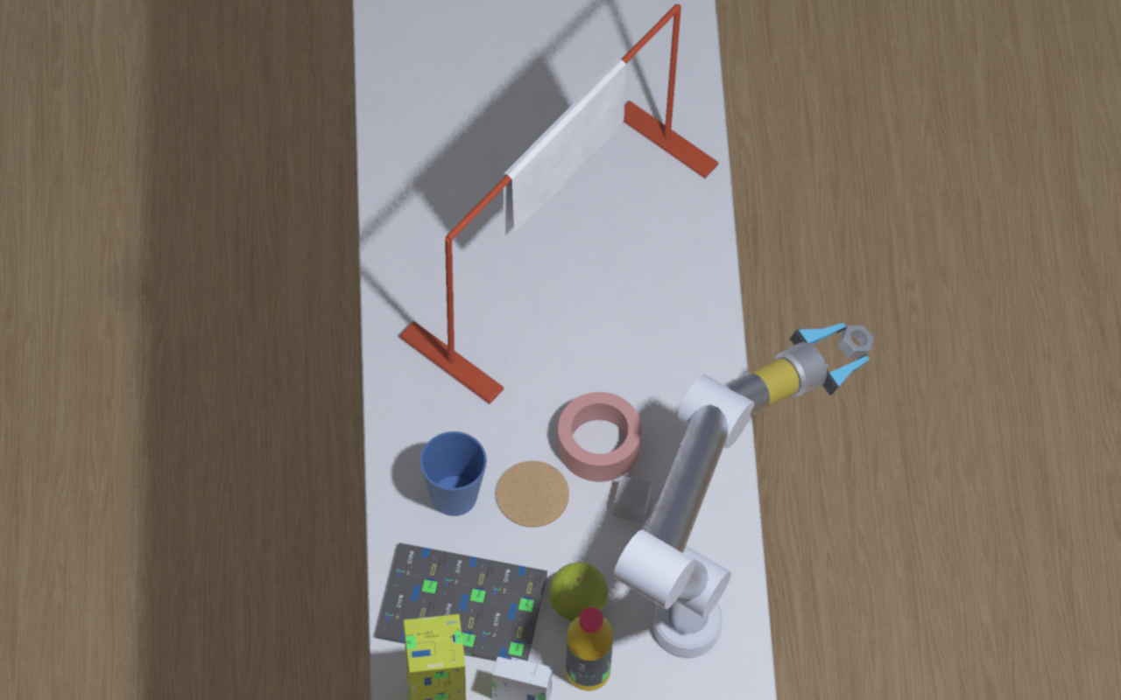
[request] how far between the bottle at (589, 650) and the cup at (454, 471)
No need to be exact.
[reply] The segment joining the bottle at (589, 650) and the cup at (454, 471) has a length of 0.4 m.
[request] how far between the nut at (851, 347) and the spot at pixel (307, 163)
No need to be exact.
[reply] The segment joining the nut at (851, 347) and the spot at pixel (307, 163) has a length of 1.7 m.
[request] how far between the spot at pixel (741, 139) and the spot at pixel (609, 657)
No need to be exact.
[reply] The segment joining the spot at pixel (741, 139) and the spot at pixel (609, 657) has a length of 1.8 m.
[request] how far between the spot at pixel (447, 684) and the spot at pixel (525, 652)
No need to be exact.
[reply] The segment joining the spot at pixel (447, 684) and the spot at pixel (525, 652) has a length of 0.2 m.
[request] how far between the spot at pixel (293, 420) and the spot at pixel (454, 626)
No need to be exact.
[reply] The segment joining the spot at pixel (293, 420) and the spot at pixel (454, 626) has a length of 1.5 m.
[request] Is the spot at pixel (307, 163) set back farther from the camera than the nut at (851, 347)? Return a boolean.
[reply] true
